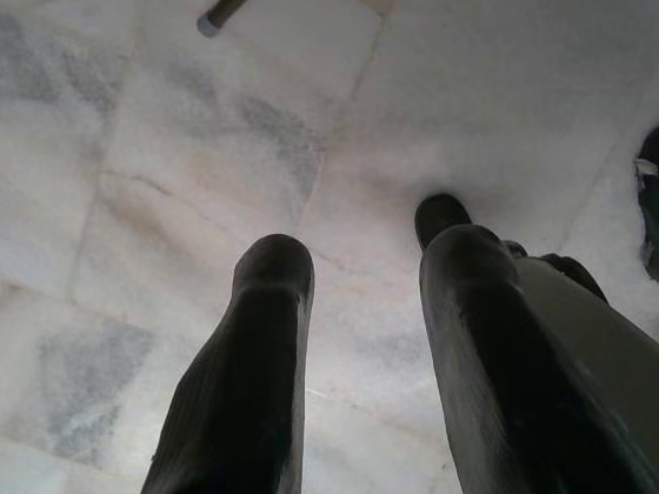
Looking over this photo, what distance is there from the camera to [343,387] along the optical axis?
65.5 centimetres

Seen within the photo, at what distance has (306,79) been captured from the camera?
58.1 centimetres

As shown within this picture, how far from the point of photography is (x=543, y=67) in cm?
55.3

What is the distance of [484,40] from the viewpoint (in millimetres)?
552

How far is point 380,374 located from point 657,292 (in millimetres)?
362

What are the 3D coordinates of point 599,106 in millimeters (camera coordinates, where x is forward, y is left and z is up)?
(556, -317, 165)

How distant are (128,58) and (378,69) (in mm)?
312

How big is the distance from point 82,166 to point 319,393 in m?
0.436

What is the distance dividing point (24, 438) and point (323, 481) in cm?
44.9

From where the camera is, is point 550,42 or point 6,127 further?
point 6,127

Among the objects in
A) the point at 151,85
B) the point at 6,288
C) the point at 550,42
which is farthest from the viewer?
the point at 6,288

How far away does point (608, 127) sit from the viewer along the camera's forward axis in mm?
560

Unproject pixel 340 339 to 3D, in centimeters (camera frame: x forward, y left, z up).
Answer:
(64.2, -1.5, -12.2)

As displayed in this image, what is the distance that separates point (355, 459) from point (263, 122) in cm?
47.1

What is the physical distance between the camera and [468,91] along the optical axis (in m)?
0.564

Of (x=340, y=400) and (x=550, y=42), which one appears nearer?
(x=550, y=42)

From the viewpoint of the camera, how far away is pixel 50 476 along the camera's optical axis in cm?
73.1

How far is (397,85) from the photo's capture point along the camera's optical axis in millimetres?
571

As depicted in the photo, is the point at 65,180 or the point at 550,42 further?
the point at 65,180

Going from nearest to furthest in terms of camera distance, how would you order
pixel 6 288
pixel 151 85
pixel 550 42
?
pixel 550 42, pixel 151 85, pixel 6 288

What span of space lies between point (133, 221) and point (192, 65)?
0.217 m

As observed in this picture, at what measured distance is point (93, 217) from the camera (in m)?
0.643

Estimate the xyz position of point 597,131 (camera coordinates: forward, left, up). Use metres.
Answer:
(0.561, -0.316, 0.137)
